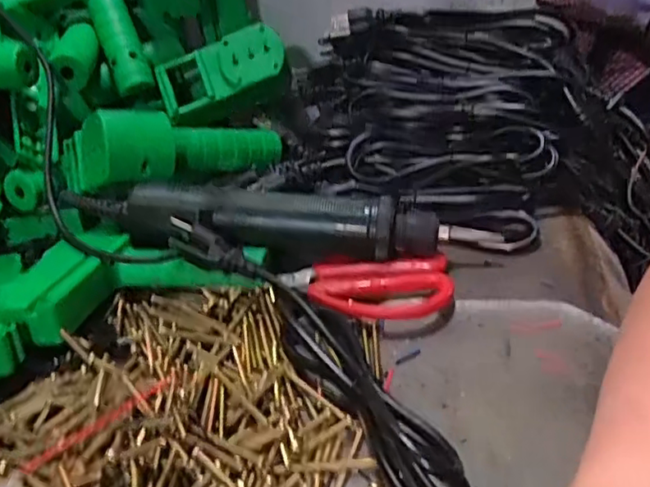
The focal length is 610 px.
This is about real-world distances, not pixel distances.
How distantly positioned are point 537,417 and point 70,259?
1.010 ft

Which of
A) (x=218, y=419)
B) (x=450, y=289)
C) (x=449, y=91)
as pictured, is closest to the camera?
(x=218, y=419)

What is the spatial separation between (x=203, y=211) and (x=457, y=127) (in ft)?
0.724

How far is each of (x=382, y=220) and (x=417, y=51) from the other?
0.226 m

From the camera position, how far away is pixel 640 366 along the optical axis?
221 millimetres

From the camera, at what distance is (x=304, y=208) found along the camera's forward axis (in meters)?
0.410

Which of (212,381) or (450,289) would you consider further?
(450,289)

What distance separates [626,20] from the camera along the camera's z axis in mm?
1053

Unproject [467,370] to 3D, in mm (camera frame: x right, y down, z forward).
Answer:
(76, 68, 327)

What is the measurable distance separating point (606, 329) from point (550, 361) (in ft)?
0.132

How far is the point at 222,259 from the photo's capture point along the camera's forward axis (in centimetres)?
37.4

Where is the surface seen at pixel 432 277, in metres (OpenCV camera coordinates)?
(0.068, 0.021, 0.385)

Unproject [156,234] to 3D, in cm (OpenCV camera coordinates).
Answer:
(-11.4, -0.6, 41.4)

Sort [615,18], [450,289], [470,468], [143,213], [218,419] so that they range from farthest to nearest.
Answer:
[615,18] → [143,213] → [450,289] → [218,419] → [470,468]

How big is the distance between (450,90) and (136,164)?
0.270m

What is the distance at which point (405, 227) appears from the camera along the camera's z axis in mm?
409

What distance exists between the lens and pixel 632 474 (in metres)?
0.183

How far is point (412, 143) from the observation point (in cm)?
47.7

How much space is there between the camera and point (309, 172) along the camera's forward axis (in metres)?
0.476

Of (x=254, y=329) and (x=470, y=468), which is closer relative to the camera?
(x=470, y=468)

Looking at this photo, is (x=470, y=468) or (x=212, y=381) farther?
(x=212, y=381)

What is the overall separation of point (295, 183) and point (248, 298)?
121 mm

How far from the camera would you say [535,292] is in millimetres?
374
